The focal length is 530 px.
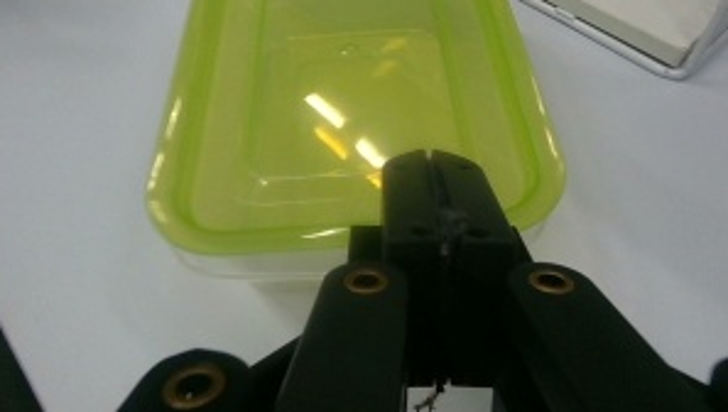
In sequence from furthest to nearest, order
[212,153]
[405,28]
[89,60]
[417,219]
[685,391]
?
[89,60], [405,28], [212,153], [417,219], [685,391]

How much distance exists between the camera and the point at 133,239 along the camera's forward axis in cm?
19.3

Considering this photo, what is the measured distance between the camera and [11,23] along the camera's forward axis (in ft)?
0.868

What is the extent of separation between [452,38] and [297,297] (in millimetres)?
104

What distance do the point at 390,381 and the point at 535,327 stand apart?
0.020 metres

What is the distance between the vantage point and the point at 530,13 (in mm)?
250

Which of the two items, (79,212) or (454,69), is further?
(79,212)

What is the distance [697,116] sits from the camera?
8.29 inches

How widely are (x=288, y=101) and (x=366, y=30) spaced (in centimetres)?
4.1

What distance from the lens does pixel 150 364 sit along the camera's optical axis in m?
0.169

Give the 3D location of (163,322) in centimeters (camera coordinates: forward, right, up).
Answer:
(17.6, -6.5, -3.7)

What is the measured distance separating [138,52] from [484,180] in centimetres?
21.0

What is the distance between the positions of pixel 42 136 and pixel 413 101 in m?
0.157

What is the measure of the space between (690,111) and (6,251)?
0.877ft

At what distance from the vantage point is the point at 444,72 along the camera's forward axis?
0.178 m

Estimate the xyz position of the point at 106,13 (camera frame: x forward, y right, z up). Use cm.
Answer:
(26.6, -13.0, 9.8)

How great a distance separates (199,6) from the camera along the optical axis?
18.6 cm

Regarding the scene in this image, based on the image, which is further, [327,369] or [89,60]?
[89,60]

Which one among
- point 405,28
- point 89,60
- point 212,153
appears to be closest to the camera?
point 212,153

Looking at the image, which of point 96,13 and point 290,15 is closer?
point 290,15

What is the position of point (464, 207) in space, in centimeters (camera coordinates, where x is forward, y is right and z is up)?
(8.7, 1.6, 0.0)

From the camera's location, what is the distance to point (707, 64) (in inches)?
8.90

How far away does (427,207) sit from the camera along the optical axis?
0.288 ft
